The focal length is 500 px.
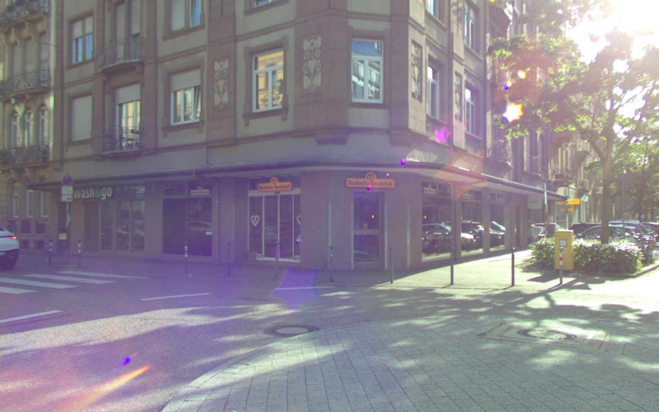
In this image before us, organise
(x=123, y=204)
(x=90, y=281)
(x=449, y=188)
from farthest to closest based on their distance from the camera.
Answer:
(x=123, y=204) > (x=449, y=188) > (x=90, y=281)

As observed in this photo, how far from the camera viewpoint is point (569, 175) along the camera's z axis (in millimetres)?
41511

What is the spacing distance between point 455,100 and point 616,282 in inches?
340

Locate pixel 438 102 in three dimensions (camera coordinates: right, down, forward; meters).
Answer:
(4.05, -3.72, 18.72)

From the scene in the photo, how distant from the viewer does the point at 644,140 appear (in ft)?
116

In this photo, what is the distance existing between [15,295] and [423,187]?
11.6 metres

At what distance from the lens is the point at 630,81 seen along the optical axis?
14537mm

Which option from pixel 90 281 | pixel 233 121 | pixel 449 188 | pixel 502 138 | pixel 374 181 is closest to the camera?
pixel 90 281

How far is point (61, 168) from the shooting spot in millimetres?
23493

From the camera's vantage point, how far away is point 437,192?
17503 millimetres

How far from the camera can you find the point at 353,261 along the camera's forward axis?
15.2 metres

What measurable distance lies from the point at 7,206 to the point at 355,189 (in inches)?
833

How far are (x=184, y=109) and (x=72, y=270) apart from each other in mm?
7055

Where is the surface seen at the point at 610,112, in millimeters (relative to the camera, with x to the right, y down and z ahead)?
(10952, -3540, 19693)

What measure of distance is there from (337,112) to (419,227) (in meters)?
4.41

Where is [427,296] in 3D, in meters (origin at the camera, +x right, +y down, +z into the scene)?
(2.07, 1.85, 10.61)

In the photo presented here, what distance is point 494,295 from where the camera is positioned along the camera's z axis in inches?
422

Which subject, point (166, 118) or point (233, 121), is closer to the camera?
point (233, 121)

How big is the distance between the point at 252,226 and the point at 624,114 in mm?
13882

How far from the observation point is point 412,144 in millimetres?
16090

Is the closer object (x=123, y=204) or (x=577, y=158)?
(x=123, y=204)

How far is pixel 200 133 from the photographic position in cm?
1851
